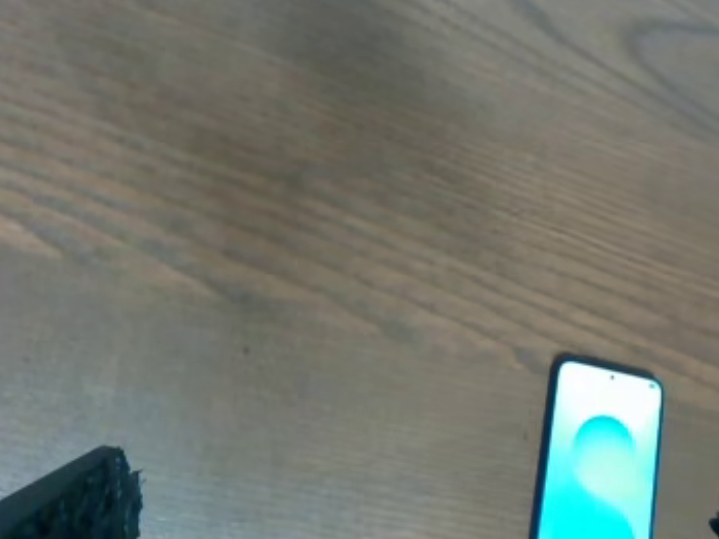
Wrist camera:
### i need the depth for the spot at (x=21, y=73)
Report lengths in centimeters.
35 centimeters.

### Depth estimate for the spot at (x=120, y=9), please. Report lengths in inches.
14 inches.

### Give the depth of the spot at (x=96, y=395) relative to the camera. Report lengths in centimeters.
33 centimeters.

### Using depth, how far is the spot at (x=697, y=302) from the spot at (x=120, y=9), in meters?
0.39 meters.

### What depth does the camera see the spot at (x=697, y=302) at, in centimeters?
43 centimeters.

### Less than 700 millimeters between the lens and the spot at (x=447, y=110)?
Yes.

